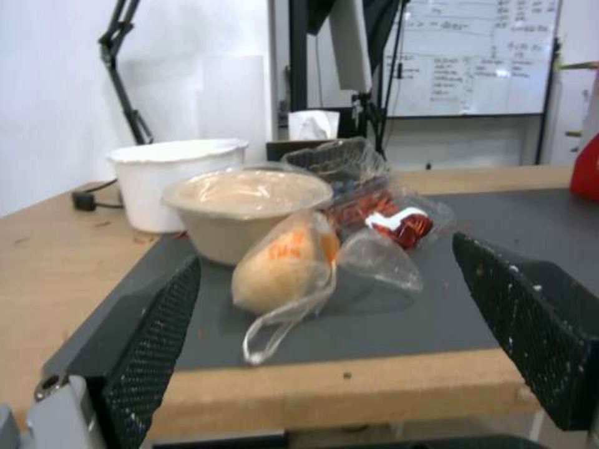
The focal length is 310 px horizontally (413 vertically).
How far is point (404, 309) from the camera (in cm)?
28.7
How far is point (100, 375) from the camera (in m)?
0.067
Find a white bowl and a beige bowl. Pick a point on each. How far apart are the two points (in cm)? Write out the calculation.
White bowl: at (146, 169), depth ~ 42.9 cm
Beige bowl: at (219, 226), depth ~ 32.8 cm
Gap across the image ~ 14.3 cm
Depth gap = 42.9 - 32.8 = 10.1 cm
Straight-line distance = sqrt(gap across the image**2 + depth gap**2) = sqrt(14.3**2 + 10.1**2) = 17.5 cm
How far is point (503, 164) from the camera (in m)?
2.957
